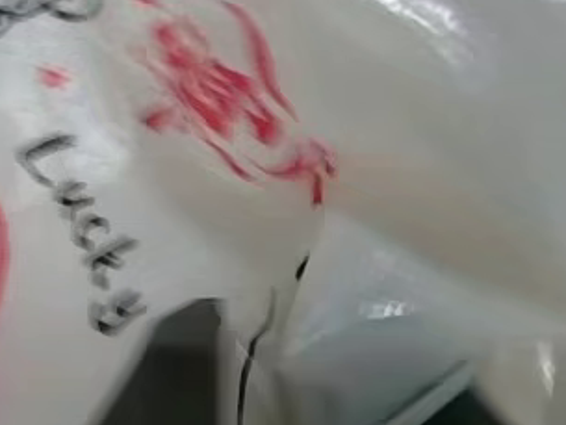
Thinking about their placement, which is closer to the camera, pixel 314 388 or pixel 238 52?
pixel 314 388

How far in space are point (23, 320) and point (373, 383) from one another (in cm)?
5.7

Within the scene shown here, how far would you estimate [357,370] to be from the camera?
7.4 cm

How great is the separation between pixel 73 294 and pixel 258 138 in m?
0.04

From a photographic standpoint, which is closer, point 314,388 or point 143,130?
point 314,388

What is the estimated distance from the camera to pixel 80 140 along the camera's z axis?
0.11 metres

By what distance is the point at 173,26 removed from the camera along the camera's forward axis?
0.374 feet

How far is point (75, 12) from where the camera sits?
117 mm

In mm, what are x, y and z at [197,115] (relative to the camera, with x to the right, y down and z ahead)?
(-13, -14, 108)

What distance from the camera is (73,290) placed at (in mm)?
105

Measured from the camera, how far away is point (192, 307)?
97 millimetres

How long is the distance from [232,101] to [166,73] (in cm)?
1.2

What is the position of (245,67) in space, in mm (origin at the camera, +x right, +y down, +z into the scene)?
(-6, -21, 109)

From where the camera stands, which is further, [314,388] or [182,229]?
[182,229]

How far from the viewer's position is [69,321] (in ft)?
0.34

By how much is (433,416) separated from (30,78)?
0.08 metres

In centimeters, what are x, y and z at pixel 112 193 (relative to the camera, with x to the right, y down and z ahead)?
(-2.5, -0.3, 10.7)

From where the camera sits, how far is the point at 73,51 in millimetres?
115

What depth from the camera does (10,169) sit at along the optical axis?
111 mm

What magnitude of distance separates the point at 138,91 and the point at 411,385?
64 millimetres
